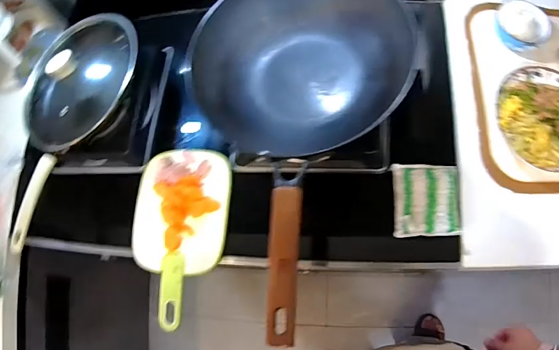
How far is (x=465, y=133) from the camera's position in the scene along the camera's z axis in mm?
614

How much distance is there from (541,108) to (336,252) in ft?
1.467

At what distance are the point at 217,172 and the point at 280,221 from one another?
24.1cm

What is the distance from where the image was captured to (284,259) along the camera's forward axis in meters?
0.443

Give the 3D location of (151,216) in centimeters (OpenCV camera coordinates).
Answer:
(-21.7, 6.7, 66.3)

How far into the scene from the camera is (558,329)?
3.600 feet

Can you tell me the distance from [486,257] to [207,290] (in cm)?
109.2

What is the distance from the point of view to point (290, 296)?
42.8 centimetres

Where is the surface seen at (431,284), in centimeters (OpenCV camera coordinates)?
(48.7, 35.7, 123.1)

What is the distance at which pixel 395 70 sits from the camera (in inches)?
22.40

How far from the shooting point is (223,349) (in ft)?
4.563

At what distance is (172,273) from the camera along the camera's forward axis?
2.079 feet

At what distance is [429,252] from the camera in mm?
753

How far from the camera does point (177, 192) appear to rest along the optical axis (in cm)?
66.2

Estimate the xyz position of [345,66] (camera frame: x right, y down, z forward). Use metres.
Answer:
(0.097, -0.167, 0.604)
